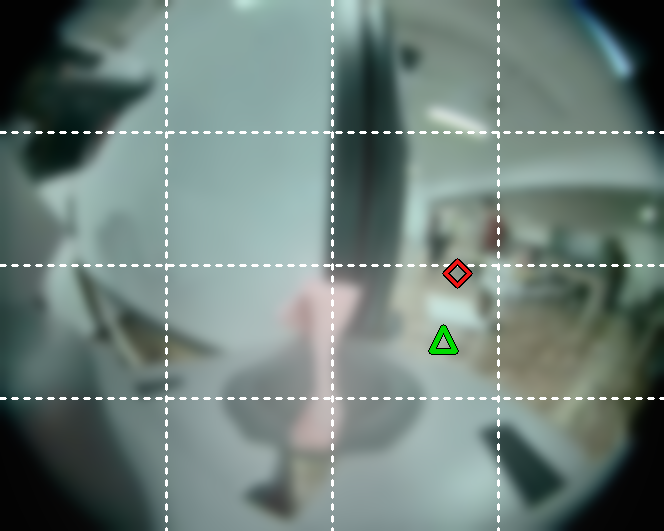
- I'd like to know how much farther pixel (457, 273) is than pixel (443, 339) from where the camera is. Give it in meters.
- 1.80 m.
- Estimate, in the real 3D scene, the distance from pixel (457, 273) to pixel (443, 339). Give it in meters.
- 2.61 m.
